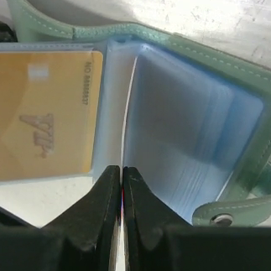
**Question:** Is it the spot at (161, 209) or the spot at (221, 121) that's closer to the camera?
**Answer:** the spot at (161, 209)

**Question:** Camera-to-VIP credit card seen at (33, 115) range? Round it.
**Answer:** 6 inches

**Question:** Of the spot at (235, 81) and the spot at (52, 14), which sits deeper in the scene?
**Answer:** the spot at (52, 14)

